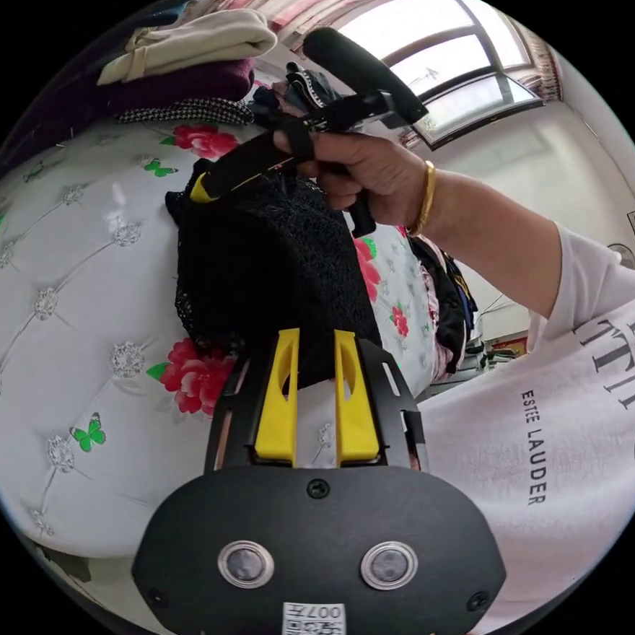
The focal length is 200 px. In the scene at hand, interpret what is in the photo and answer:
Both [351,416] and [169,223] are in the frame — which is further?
[169,223]

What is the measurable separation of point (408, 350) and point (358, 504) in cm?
48.7

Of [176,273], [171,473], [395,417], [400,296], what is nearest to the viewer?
[395,417]

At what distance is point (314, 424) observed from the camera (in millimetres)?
244

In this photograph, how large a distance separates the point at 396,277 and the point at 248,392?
573 millimetres

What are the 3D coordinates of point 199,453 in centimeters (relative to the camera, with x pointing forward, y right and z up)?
(14.8, -11.5, -12.8)

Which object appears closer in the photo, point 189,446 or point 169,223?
point 189,446

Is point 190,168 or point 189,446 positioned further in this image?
point 190,168

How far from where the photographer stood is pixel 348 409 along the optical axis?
0.074 metres

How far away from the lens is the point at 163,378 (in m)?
0.157

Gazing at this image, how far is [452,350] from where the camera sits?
64.3 centimetres

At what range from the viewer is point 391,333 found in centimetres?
44.3

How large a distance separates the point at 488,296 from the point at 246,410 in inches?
82.14

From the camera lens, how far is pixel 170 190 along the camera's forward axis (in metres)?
0.211

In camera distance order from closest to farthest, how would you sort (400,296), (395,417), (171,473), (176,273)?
1. (395,417)
2. (171,473)
3. (176,273)
4. (400,296)

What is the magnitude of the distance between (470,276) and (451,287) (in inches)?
48.34

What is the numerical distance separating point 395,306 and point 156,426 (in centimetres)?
51.9

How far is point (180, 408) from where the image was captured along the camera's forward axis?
15.6 centimetres

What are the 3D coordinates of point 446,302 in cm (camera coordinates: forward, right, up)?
(71.0, 51.0, 6.6)

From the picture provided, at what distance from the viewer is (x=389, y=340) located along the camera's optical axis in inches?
16.73

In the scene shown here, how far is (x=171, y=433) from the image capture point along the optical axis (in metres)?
0.141

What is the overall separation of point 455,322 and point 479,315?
121.1 centimetres

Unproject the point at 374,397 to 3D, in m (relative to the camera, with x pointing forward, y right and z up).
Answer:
(0.078, 0.024, -0.033)
